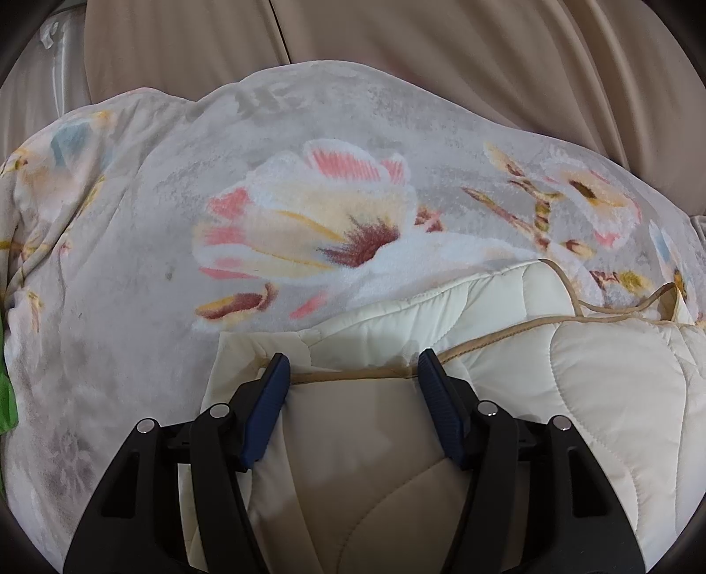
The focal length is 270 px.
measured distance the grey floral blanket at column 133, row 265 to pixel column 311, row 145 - 20.2 centimetres
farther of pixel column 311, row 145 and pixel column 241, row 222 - pixel column 311, row 145
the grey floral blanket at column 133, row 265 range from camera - 17.9 centimetres
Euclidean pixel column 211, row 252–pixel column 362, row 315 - 12.7 centimetres
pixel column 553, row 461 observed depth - 4.8 centimetres
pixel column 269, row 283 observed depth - 17.0 centimetres
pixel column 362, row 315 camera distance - 14.2 centimetres
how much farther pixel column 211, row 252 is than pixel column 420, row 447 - 8.8 centimetres
